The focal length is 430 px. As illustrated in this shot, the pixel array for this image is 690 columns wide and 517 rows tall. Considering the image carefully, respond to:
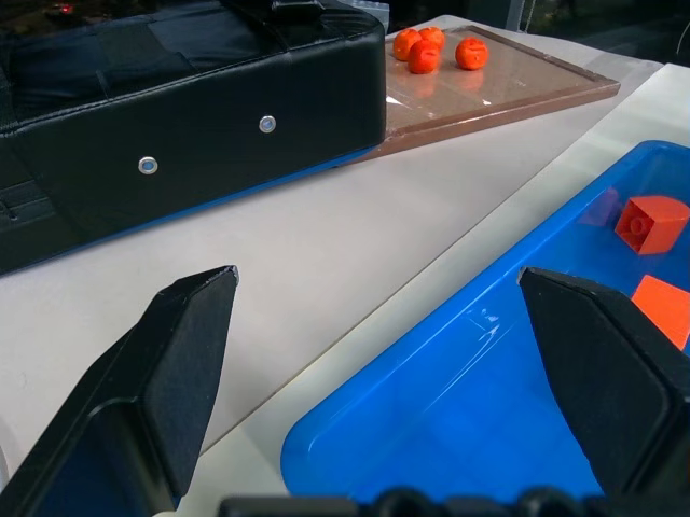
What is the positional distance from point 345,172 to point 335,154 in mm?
33

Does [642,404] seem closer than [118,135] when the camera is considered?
Yes

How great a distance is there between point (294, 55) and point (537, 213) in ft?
0.669

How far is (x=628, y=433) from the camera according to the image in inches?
2.57

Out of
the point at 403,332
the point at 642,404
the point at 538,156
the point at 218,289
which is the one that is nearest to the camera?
the point at 642,404

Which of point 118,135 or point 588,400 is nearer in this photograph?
point 588,400

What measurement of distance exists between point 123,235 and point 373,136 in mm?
196

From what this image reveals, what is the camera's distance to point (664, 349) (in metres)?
0.065

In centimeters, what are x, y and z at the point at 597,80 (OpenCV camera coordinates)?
(28.6, -20.3, 47.6)

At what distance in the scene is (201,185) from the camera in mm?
282

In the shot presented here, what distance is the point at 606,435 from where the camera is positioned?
0.070 metres

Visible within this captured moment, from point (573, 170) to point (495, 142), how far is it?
0.074 metres

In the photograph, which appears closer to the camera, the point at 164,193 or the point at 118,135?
the point at 118,135

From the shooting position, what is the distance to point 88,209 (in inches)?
9.98

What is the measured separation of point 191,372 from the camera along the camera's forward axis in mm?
75

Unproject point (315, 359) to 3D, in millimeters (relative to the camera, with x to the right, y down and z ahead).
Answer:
(-15, 52, 222)

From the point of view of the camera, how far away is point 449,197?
332mm

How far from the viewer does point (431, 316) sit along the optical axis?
186 millimetres

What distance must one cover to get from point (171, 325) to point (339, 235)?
0.753ft

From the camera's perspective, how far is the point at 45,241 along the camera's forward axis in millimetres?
252

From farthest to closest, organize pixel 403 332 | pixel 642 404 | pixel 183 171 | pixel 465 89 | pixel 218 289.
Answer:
pixel 465 89 → pixel 183 171 → pixel 403 332 → pixel 218 289 → pixel 642 404

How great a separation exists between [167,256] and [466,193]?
0.226 m

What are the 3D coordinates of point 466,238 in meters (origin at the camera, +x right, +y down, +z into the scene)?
(0.084, -0.015, 0.294)
